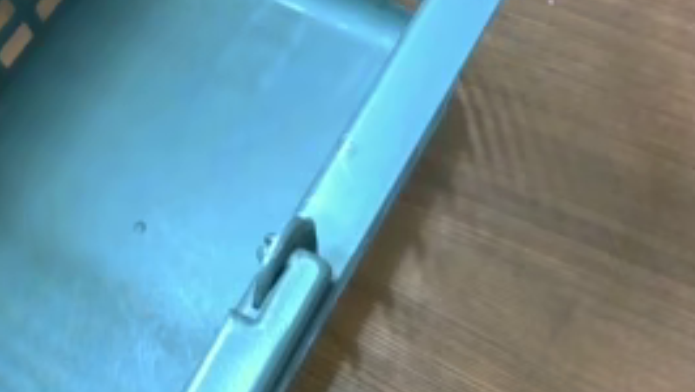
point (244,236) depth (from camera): 18.1 inches
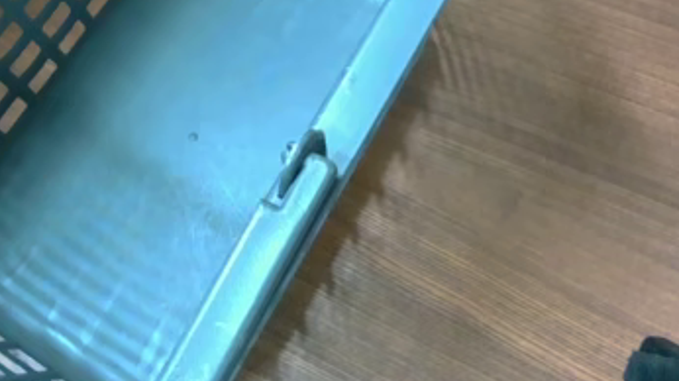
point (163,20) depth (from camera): 19.1 inches
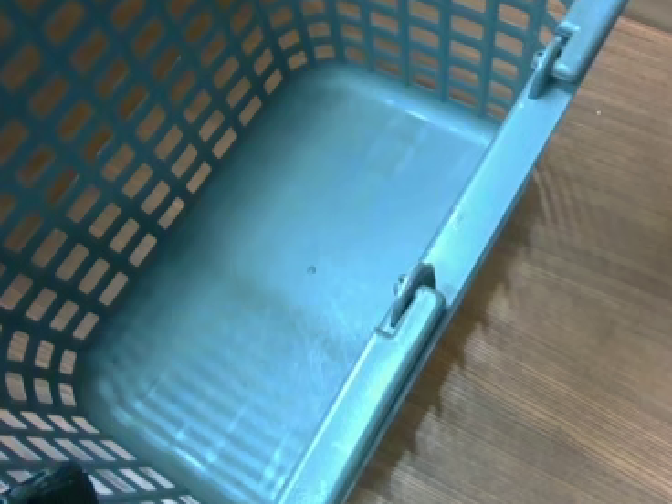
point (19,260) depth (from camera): 15.6 inches
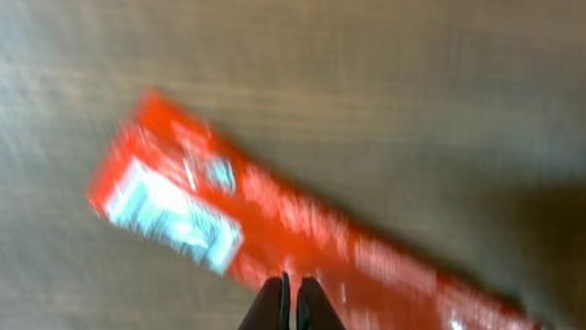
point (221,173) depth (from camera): 4.5 inches
